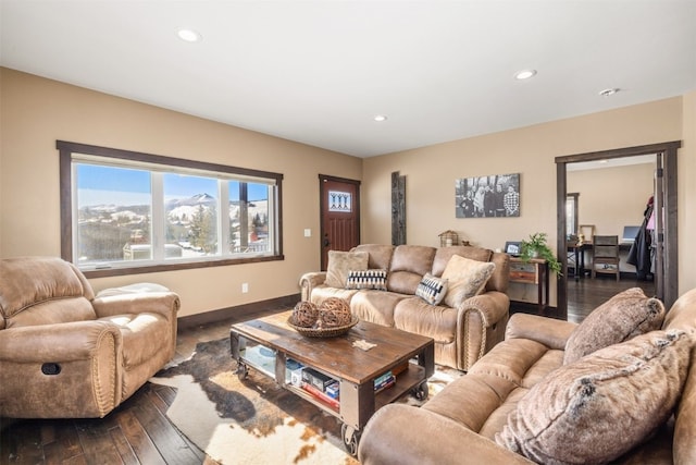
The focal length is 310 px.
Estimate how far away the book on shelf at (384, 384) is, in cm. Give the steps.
Endpoints: (373, 385), (395, 382)
Actual size ≈ 13.6 cm
Size in the image = √((395 - 373)² + (385 - 382)²) = 22 px
Distance = focal length × actual size / size in the image = 310 × 13.6 / 22 = 191.6 cm
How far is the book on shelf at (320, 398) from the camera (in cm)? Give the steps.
Endpoints: (301, 385), (339, 407)
Actual size ≈ 25.2 cm
Size in the image = √((339 - 301)² + (407 - 385)²) = 44 px
Distance = focal length × actual size / size in the image = 310 × 25.2 / 44 = 177.5 cm
